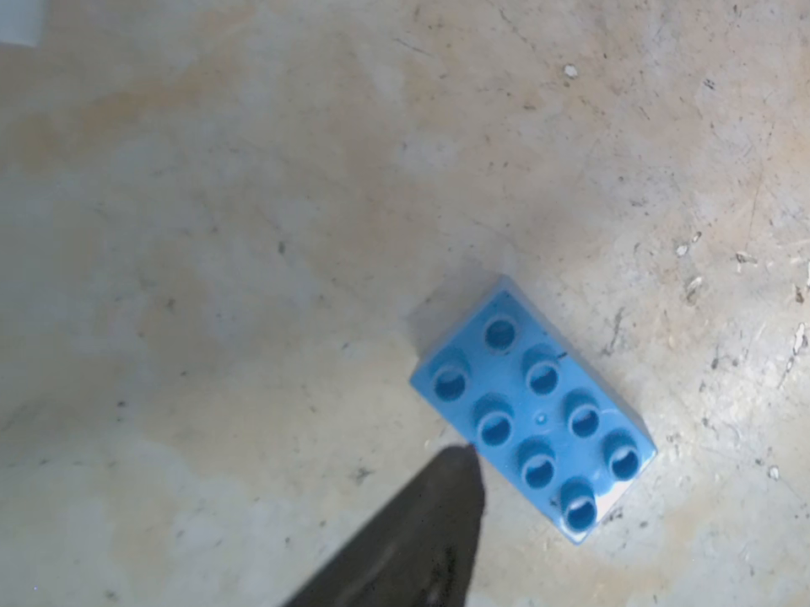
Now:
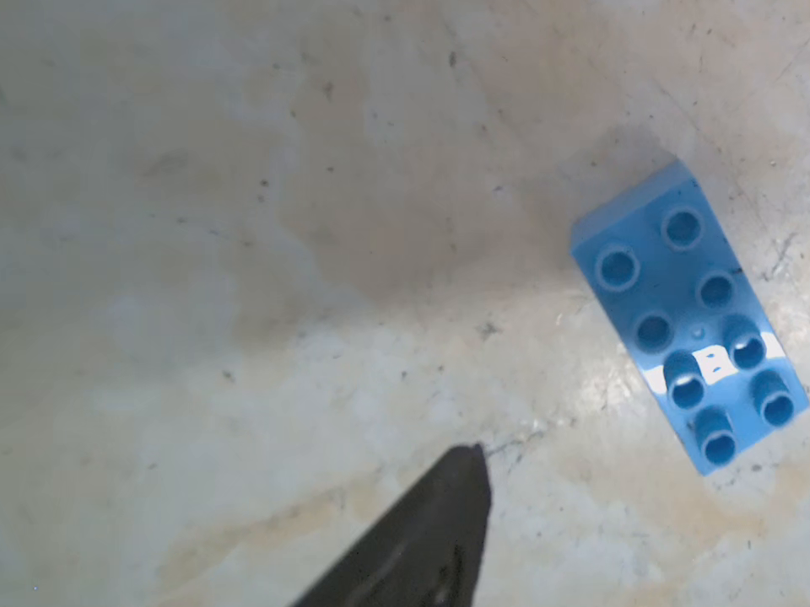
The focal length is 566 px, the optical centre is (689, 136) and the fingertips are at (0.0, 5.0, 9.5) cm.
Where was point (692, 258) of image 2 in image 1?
[515, 356]
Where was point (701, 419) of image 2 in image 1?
[563, 493]
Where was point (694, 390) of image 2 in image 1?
[547, 470]
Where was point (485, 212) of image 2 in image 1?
[337, 370]
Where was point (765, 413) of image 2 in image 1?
[615, 470]
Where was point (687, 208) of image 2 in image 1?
[500, 316]
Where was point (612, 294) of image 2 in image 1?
[452, 408]
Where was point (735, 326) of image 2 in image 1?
[572, 403]
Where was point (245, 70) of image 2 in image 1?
[89, 309]
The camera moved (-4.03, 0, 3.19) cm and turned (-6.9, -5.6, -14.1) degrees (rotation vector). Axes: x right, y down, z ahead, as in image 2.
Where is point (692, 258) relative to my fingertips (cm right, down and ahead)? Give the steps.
Same point in image 1: (515, 356)
Lens distortion: small
With the camera's turn undone = (515, 356) rotated by (6.9, 5.6, 14.1) degrees = (541, 238)
Disparity in x = 541 − 692 = -151 px
Pixels from centre = 541 − 689 = -148 px
Depth = (focal length × move right − pixels from centre × move ahead) ÷ disparity = (566 × (-4.03) − (-148) × 3.19) ÷ (-151) = (-2280.98 − (-472.12)) ÷ (-151) = -1808.86 ÷ (-151) = 12.0 cm
Right of the camera ≈ 0.1 cm
Down from the camera ≈ 2.4 cm
Offset = (right, down, depth) − fingertips = (0.1, 2.4, 12.0) − (0.0, 5.0, 9.5) = (0.1, -2.6, 2.5) cm
Is that point where the fingertips would close? no
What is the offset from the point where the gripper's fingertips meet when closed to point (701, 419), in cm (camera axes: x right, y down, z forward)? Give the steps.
Same point in image 1: (563, 493)
Lens distortion: small
With the camera's turn undone = (563, 493) rotated by (6.9, 5.6, 14.1) degrees = (557, 367)
Disparity in x = 557 − 701 = -144 px
Pixels from centre = 557 − 689 = -132 px
Depth = (focal length × move right − pixels from centre × move ahead) ÷ disparity = (566 × (-4.03) − (-132) × 3.19) ÷ (-144) = (-2280.98 − (-421.08)) ÷ (-144) = -1859.9 ÷ (-144) = 12.9 cm
Right of the camera ≈ 0.3 cm
Down from the camera ≈ 6.0 cm
Offset = (right, down, depth) − fingertips = (0.3, 6.0, 12.9) − (0.0, 5.0, 9.5) = (0.3, 1.0, 3.4) cm
Is that point where the fingertips would close? no
